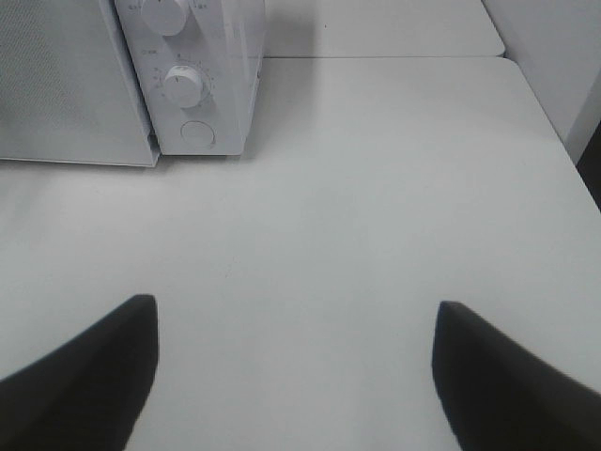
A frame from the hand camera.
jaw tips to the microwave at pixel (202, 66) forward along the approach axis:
36.8 cm
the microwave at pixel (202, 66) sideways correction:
left by 8.9 cm
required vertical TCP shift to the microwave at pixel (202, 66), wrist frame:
up by 4.5 cm
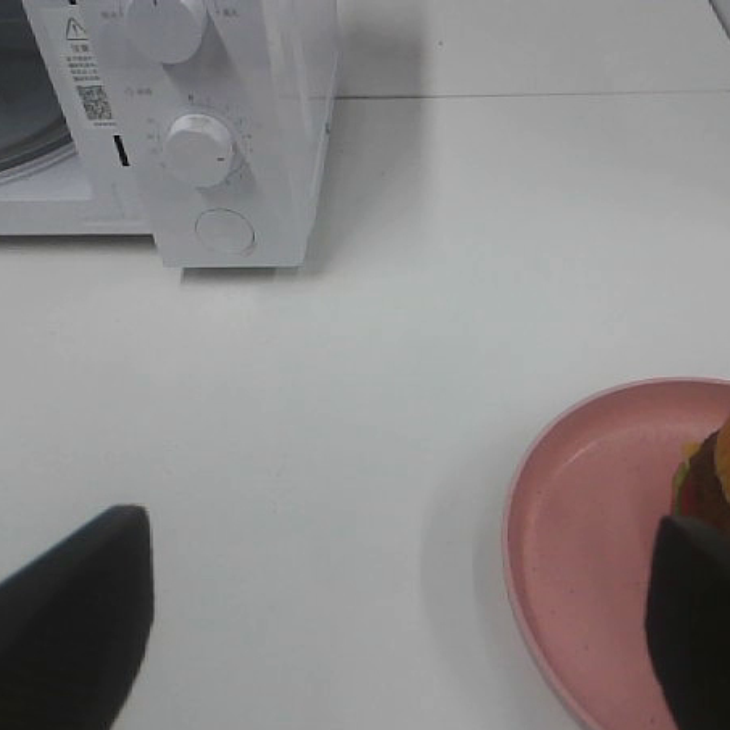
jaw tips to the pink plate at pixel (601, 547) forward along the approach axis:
21.5 cm
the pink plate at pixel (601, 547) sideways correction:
right by 8.7 cm
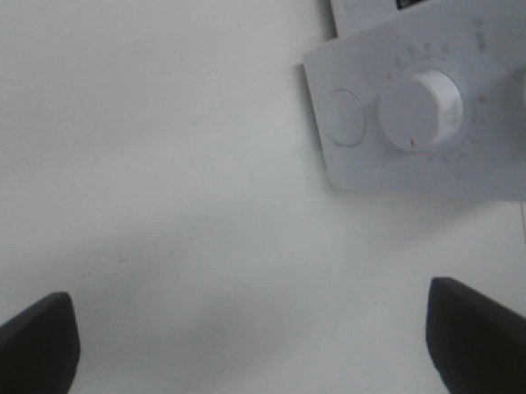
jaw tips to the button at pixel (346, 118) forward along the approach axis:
18.1 cm
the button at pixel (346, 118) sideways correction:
right by 6.1 cm
